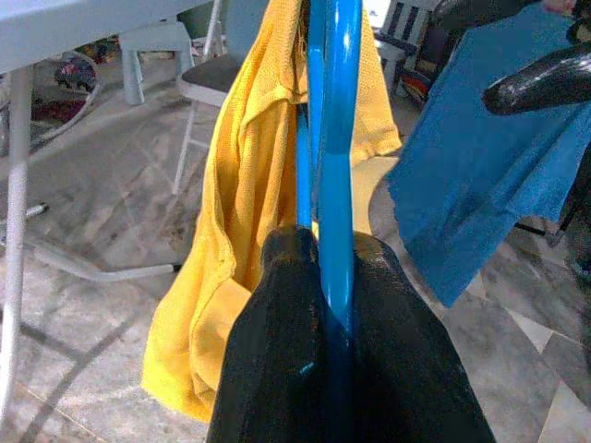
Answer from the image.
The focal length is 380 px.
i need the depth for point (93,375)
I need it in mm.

792

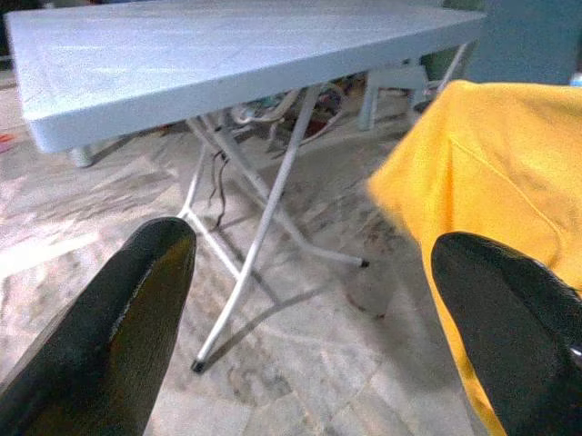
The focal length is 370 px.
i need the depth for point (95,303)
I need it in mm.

62

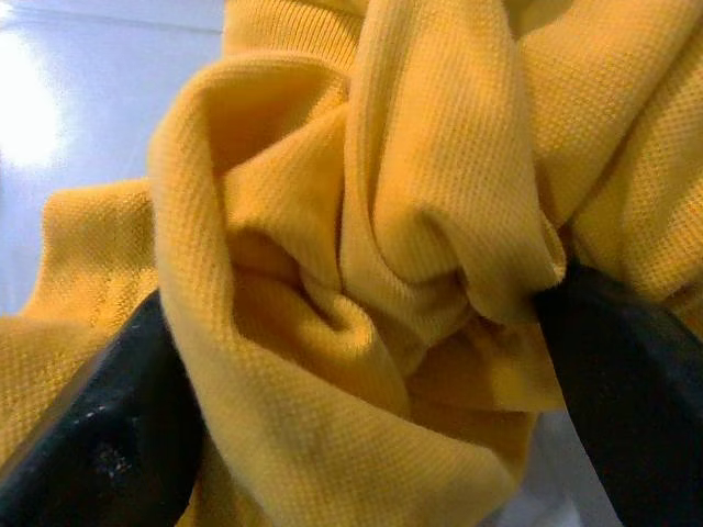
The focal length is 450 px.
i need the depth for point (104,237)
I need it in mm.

95

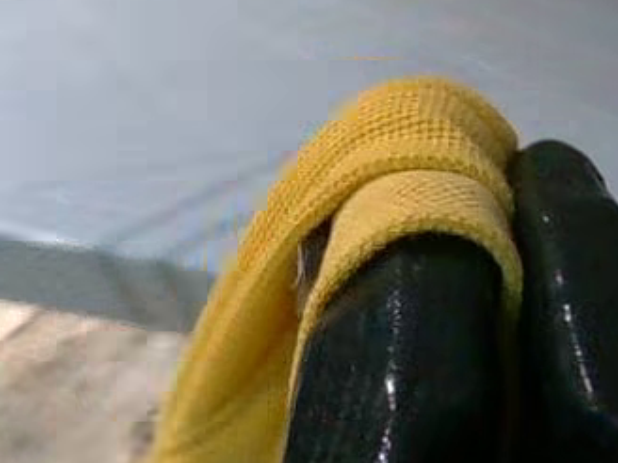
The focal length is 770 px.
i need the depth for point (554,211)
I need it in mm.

70

